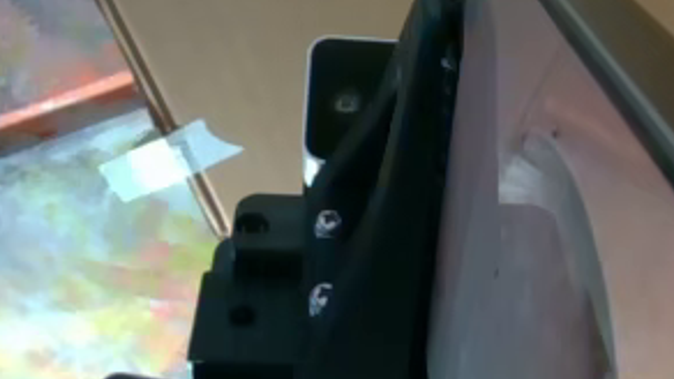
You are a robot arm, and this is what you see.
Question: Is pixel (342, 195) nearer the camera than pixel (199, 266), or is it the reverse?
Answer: pixel (342, 195)

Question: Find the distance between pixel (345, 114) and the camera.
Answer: approximately 21.4 cm

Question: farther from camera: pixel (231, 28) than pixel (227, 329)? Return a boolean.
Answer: true

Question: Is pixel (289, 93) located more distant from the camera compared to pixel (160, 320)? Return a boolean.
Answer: false

